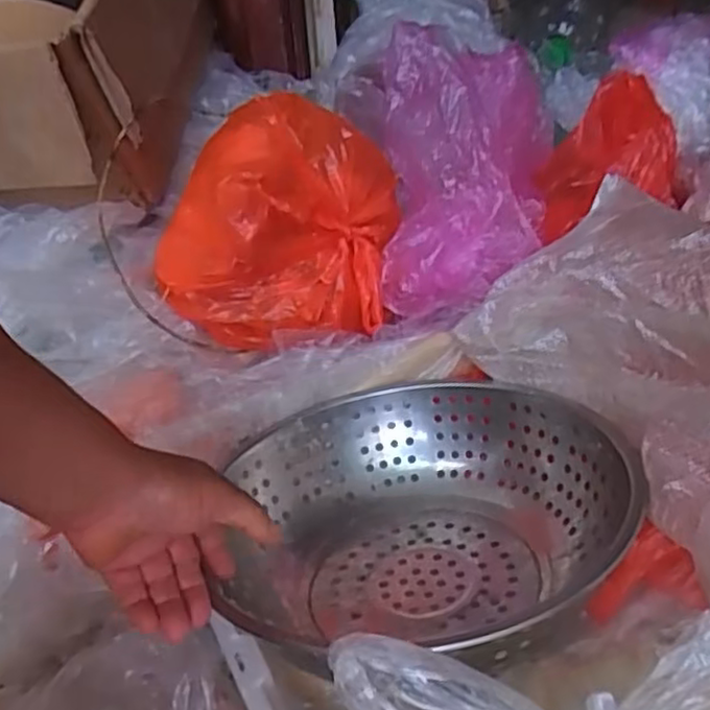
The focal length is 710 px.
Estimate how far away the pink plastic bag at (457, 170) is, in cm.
75.8
